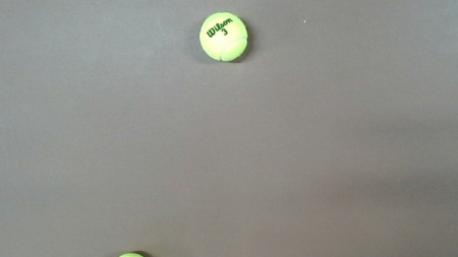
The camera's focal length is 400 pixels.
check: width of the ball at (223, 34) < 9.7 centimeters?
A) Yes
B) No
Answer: A
